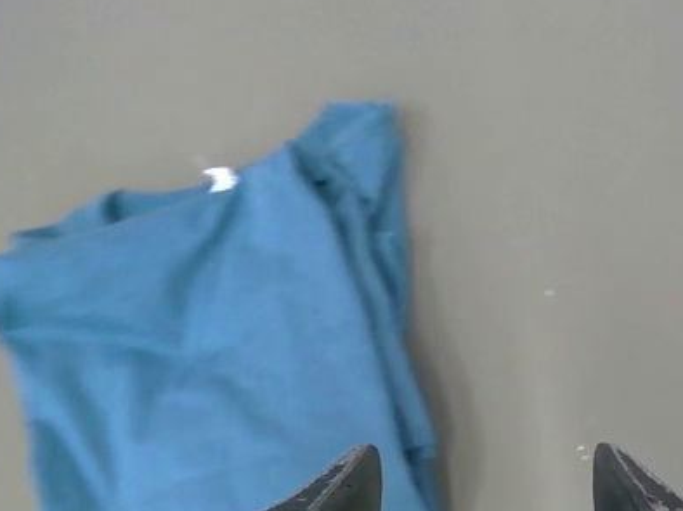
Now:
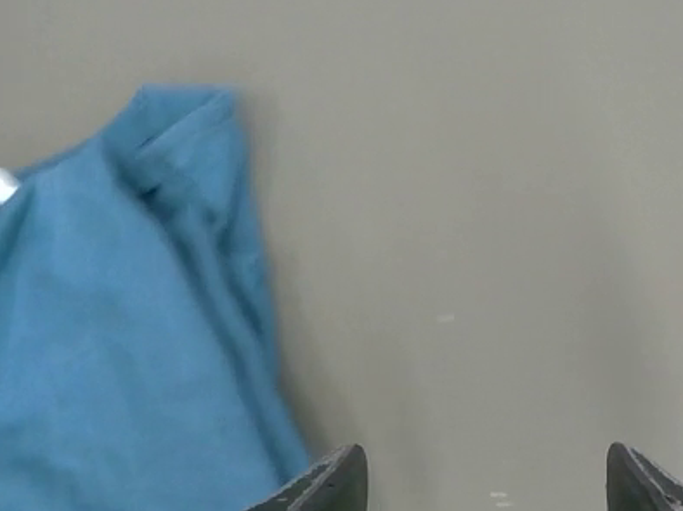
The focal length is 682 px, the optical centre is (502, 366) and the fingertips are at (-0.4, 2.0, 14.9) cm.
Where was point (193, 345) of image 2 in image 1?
[340, 297]
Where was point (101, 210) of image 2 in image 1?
[285, 194]
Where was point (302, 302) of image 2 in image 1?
[431, 272]
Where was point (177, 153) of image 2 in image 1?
[344, 151]
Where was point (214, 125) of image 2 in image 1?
[371, 130]
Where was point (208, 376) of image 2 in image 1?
[348, 323]
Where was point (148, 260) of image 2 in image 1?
[314, 233]
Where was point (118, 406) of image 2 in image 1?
[284, 342]
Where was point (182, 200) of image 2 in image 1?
[345, 188]
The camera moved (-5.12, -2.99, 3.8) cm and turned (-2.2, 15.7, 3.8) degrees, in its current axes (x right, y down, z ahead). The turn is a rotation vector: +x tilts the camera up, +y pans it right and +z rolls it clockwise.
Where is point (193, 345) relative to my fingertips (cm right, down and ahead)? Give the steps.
In image 1: (340, 297)
Lens distortion: small
With the camera's turn undone = (340, 297) rotated by (2.2, -15.7, -3.8) degrees = (116, 280)
Parallax in x = 116 - 193 = -77 px
Pixels from centre = 116 - 502 = -386 px
Depth = (focal length × move right - pixels from centre × move ahead) / parallax = (682 × (-5.12) - (-386) × 3.8) / (-77) = (-3491.84 - (-1466.8)) / (-77) = -2025.04 / (-77) = 26.3 cm
Right of the camera = (x - centre x) × depth / focal length = (193 - 502) × 26.3 / 682 = -11.9 cm
Down from the camera = (y - centre y) × depth / focal length = (345 - 366) × 26.3 / 682 = -0.8 cm
Offset = (right, down, depth) - fingertips = (-11.9, -0.8, 26.3) - (-0.4, 2.0, 14.9) = (-11.5, -2.8, 11.4) cm
Between the fingers? no
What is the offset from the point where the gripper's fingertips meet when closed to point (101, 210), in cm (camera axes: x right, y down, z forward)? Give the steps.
In image 1: (285, 194)
Lens distortion: small
With the camera's turn undone = (285, 194) rotated by (2.2, -15.7, -3.8) degrees = (35, 163)
Parallax in x = 35 - 101 = -66 px
Pixels from centre = 35 - 502 = -467 px
Depth = (focal length × move right - pixels from centre × move ahead) / parallax = (682 × (-5.12) - (-467) × 3.8) / (-66) = (-3491.84 - (-1774.6)) / (-66) = -1717.24 / (-66) = 26.0 cm
Right of the camera ≈ -15.5 cm
Down from the camera ≈ -6.0 cm
Offset = (right, down, depth) - fingertips = (-15.5, -6.0, 26.0) - (-0.4, 2.0, 14.9) = (-15.1, -8.0, 11.1) cm
Between the fingers? no
